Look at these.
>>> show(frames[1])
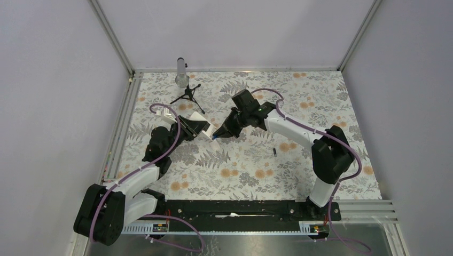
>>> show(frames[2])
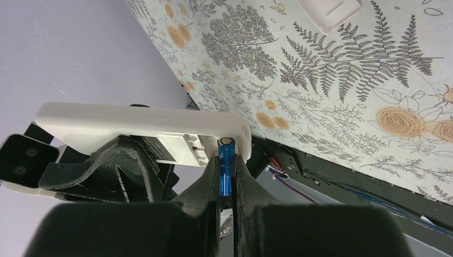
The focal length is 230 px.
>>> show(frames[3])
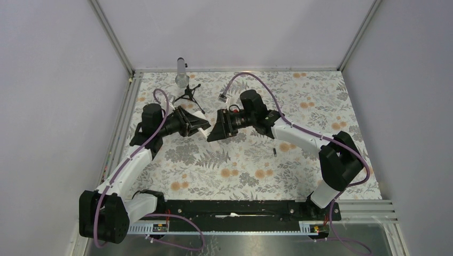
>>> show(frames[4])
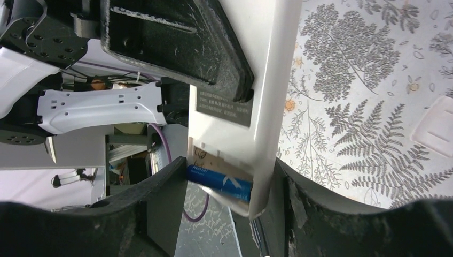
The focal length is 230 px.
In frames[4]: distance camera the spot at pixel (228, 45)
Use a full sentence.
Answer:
The spot at pixel (228, 45) has a depth from the camera of 9.1 cm.
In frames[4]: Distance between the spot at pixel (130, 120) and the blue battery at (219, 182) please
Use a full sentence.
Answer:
The real-world distance between the spot at pixel (130, 120) and the blue battery at (219, 182) is approximately 33.1 cm.
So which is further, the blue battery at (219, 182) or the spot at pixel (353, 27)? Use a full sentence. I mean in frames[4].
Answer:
Of the blue battery at (219, 182) and the spot at pixel (353, 27), the more remote from the camera is the spot at pixel (353, 27).
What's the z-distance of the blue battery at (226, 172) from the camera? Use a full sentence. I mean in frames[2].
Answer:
The picture puts the blue battery at (226, 172) at a depth of 13.1 cm.
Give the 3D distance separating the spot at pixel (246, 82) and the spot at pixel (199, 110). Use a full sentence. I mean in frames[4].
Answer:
In the real scene, the spot at pixel (246, 82) and the spot at pixel (199, 110) are separated by 3.9 cm, point to point.
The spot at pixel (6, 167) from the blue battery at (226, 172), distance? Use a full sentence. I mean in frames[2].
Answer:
The distance separating the spot at pixel (6, 167) and the blue battery at (226, 172) is roughly 20.4 cm.
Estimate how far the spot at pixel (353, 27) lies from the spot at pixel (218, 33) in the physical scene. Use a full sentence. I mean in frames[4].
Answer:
The distance from the spot at pixel (218, 33) to the spot at pixel (353, 27) is 26.9 cm.
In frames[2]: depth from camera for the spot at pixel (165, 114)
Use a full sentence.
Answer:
The spot at pixel (165, 114) lies at roughly 12.8 cm from the camera.
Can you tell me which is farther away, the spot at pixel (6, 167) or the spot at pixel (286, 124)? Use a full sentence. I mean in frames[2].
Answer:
Of the spot at pixel (6, 167) and the spot at pixel (286, 124), the one with the larger depth is the spot at pixel (286, 124).
